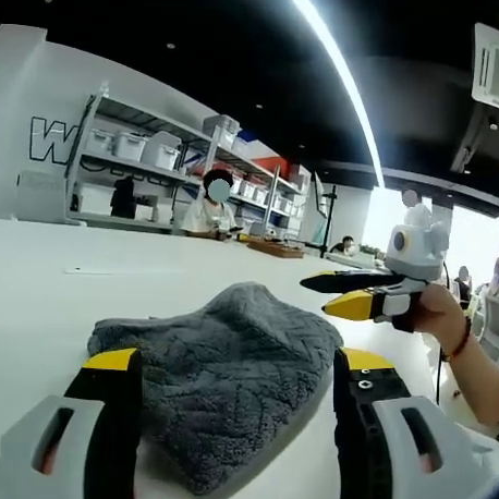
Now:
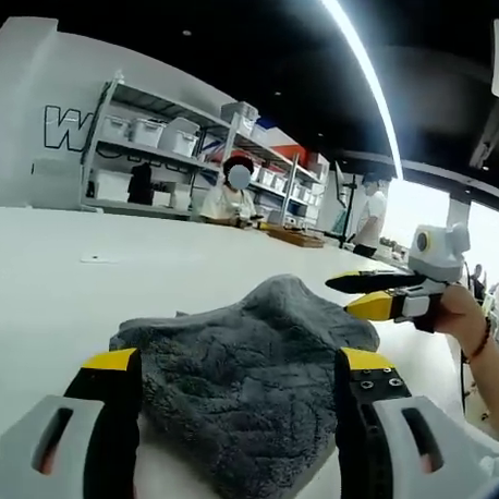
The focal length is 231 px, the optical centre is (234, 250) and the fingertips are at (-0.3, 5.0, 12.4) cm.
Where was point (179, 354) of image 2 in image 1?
[144, 349]
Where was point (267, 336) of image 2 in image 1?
[226, 336]
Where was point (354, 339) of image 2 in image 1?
[310, 340]
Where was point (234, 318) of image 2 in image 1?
[197, 321]
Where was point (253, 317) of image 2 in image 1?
[215, 320]
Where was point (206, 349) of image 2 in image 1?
[168, 345]
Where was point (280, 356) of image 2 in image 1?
[236, 353]
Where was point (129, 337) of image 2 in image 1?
[102, 334]
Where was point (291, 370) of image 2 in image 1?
[244, 365]
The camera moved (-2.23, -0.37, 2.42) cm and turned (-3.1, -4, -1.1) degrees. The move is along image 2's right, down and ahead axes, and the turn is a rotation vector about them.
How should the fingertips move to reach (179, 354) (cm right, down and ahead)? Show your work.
Match in image 1: (144, 349)
Lens distortion: too large to triangulate
Depth ~ 14.0 cm
Right of the camera ~ -3.7 cm
Down from the camera ~ 6.9 cm
Offset = (right, down, depth) - fingertips = (-3.7, 6.9, 14.0) - (-0.3, 5.0, 12.4) = (-3.4, 1.9, 1.6) cm
Between the fingers? no
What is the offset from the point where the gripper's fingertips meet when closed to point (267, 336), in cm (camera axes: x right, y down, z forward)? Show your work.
Match in image 1: (226, 336)
Lens distortion: too large to triangulate
Depth ~ 17.8 cm
Right of the camera ~ 2.7 cm
Down from the camera ~ 7.0 cm
Offset = (right, down, depth) - fingertips = (2.7, 7.0, 17.8) - (-0.3, 5.0, 12.4) = (3.0, 2.0, 5.4) cm
Between the fingers? no
